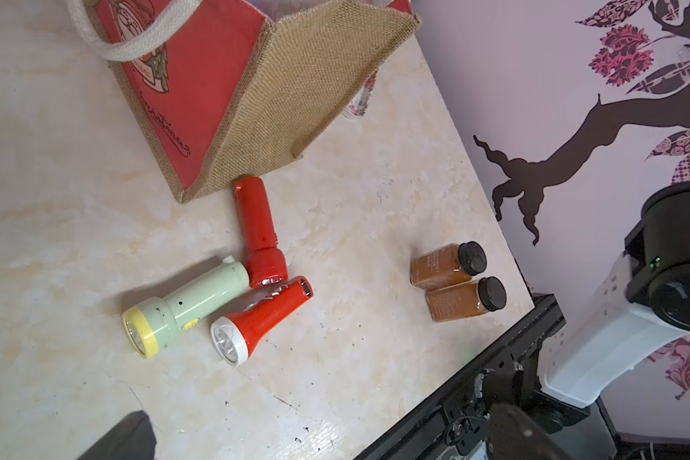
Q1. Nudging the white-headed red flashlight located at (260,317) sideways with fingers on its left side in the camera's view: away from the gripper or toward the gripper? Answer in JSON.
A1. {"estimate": "toward the gripper"}

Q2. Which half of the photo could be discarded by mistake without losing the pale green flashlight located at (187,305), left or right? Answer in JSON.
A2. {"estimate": "right"}

